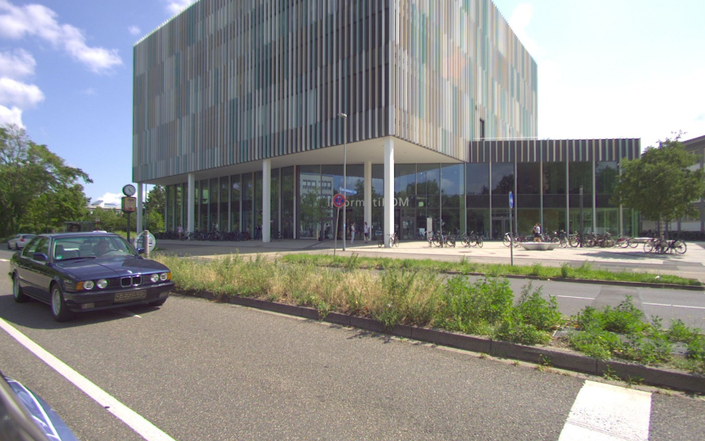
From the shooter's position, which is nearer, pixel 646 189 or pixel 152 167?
pixel 646 189

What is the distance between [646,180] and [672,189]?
273cm

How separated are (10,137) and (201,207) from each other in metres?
29.3

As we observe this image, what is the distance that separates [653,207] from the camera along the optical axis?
19.5m

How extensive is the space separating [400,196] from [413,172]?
20.6 feet

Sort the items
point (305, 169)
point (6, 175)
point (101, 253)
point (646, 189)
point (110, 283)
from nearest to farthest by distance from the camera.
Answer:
point (110, 283) → point (101, 253) → point (646, 189) → point (305, 169) → point (6, 175)

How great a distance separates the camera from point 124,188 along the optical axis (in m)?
32.0

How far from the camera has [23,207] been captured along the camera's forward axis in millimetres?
55393

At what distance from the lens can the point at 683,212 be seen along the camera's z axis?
65.2ft

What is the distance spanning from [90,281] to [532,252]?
69.8 feet

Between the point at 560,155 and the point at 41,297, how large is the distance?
4227 centimetres

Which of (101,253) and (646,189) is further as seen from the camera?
(646,189)

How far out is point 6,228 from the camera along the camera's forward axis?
5360 centimetres

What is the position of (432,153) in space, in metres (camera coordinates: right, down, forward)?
(7.07, -5.82, 34.20)

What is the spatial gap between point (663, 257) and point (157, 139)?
53.6 meters

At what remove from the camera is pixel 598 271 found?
1249 centimetres

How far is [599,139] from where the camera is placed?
126 feet

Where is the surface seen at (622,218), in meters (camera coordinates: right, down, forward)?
(26.56, -0.20, 38.20)

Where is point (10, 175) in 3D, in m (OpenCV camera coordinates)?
(-48.19, -6.18, 53.00)

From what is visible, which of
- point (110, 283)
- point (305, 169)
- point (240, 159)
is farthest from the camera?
point (305, 169)

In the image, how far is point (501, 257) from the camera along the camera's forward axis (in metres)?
19.5

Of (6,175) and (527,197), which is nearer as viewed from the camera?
(527,197)

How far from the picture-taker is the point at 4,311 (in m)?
6.83
